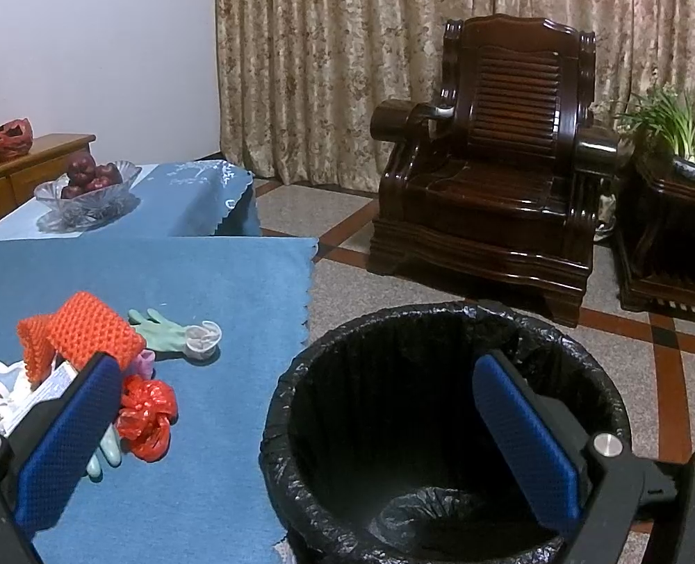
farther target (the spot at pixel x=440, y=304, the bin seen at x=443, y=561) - The spot at pixel x=440, y=304.
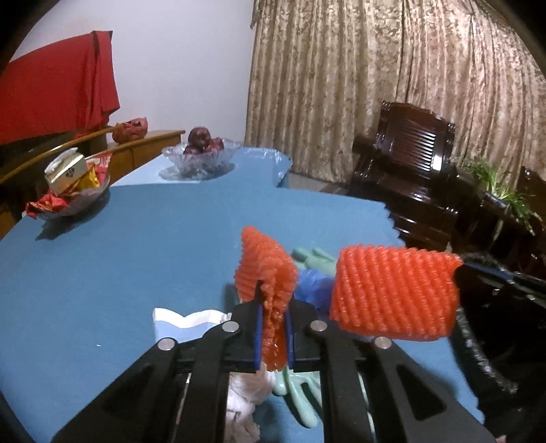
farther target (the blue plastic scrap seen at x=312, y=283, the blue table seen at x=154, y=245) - The blue table.
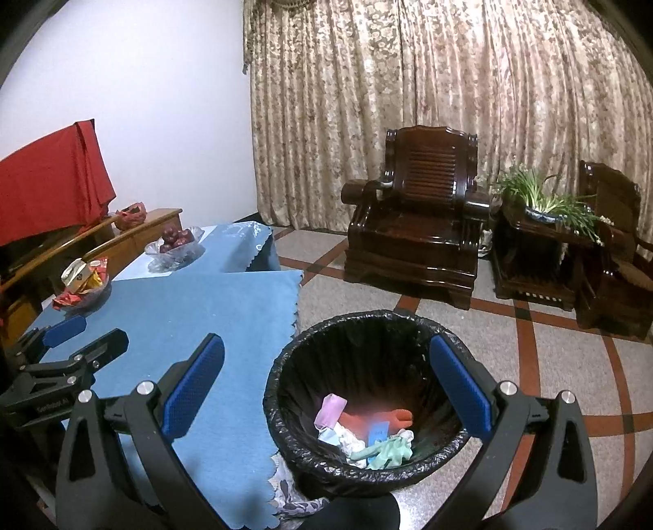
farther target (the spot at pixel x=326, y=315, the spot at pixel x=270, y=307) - The spot at pixel x=326, y=315.
